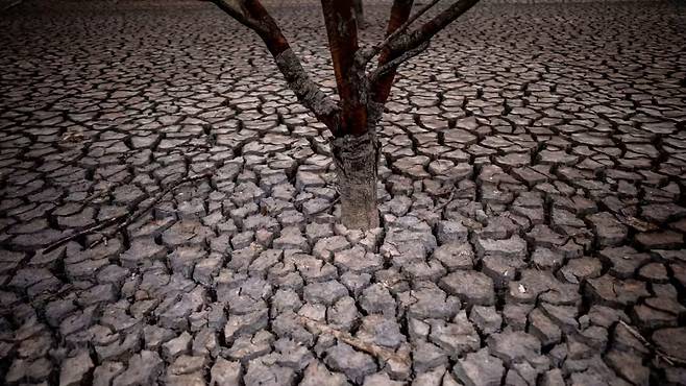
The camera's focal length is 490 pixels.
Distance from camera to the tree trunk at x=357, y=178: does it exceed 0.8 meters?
yes
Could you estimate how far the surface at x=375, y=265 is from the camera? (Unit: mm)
about 1874 millimeters
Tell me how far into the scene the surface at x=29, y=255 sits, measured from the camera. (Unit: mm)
about 1965 millimeters
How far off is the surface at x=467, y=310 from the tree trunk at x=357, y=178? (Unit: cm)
about 62.7 centimeters
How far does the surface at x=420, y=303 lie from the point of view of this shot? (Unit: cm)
about 170.6 centimeters
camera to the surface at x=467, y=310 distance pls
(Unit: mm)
about 1687 millimeters
